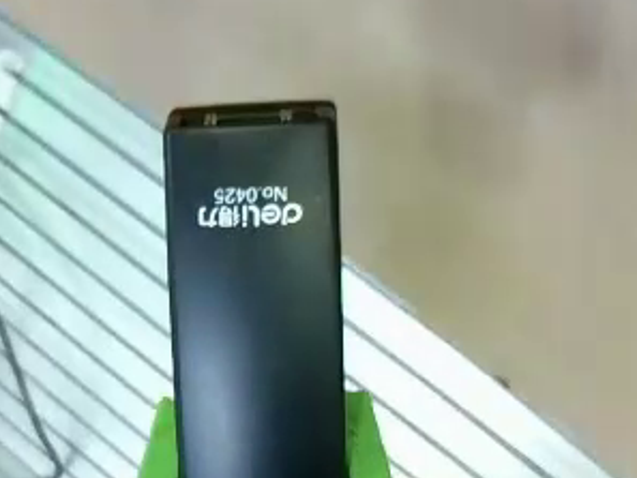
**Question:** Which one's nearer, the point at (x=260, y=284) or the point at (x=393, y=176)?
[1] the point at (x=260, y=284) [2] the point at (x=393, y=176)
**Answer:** [1]

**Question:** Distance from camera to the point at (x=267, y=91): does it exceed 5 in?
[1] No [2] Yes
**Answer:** [2]

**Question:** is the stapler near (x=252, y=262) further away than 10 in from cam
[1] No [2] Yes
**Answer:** [1]

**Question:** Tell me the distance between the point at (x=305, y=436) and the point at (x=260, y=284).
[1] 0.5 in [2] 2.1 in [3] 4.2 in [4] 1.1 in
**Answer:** [4]

